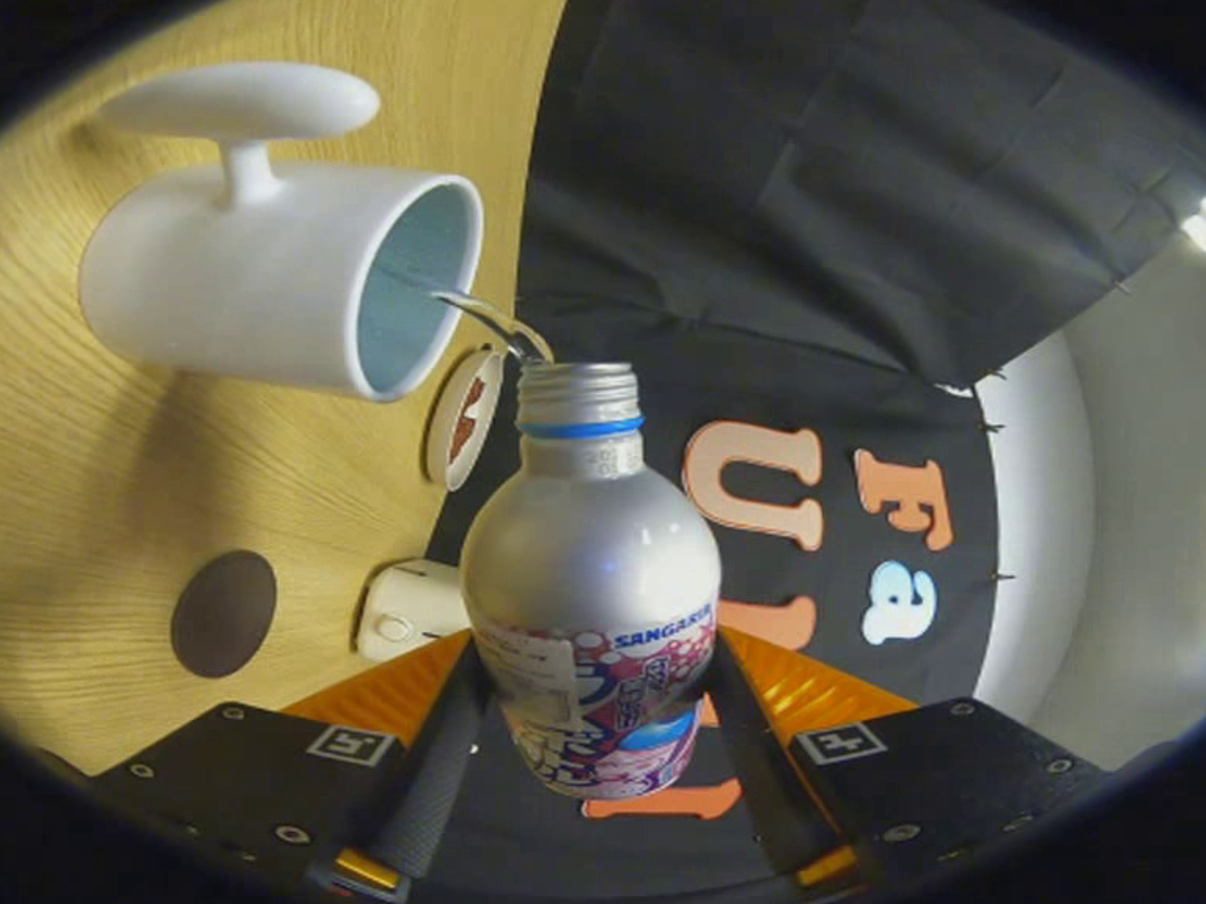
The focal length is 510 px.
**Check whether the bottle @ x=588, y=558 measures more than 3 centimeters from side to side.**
Yes.

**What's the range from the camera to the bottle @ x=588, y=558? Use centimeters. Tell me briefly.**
In camera coordinates, the bottle @ x=588, y=558 has a depth of 10.3 centimeters.

